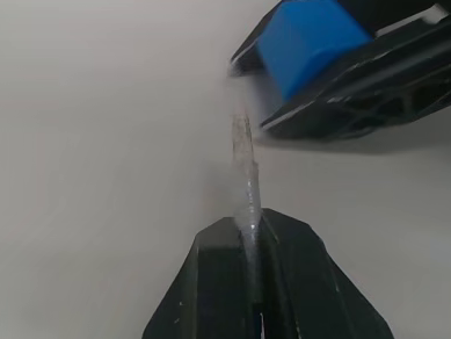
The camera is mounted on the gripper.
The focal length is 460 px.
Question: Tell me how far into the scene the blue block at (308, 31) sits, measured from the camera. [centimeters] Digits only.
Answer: 13.1

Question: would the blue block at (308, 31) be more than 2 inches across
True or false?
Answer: False.

